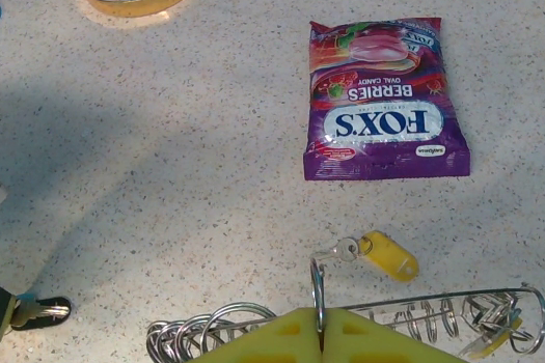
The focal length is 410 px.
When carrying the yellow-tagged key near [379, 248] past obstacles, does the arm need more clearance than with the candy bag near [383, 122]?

No

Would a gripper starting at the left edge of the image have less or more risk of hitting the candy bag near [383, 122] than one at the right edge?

Less

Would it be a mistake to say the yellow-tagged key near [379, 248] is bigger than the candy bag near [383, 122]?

Yes

